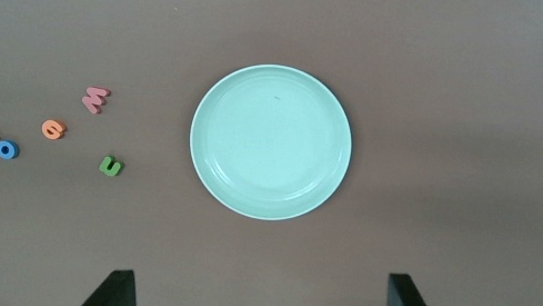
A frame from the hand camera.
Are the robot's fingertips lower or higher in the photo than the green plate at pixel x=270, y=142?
lower

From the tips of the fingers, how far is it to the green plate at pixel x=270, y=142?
38.9 cm

